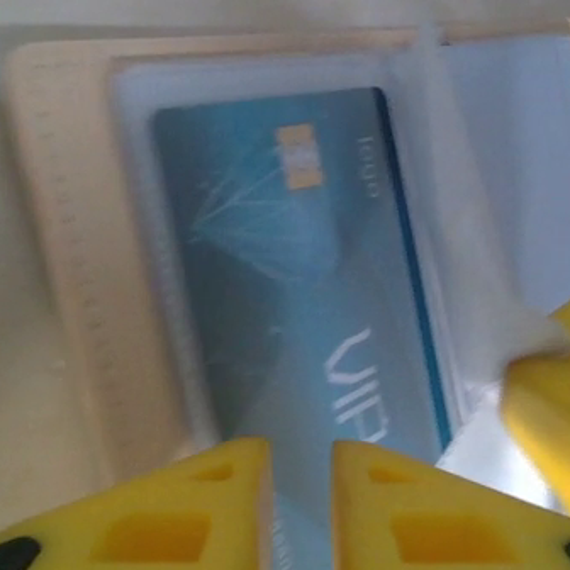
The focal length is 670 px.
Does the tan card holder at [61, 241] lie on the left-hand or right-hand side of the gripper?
left

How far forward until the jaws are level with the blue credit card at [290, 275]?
~1.3 inches

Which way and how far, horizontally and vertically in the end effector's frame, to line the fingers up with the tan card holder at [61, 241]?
left by 1.4 inches / up by 1.1 inches

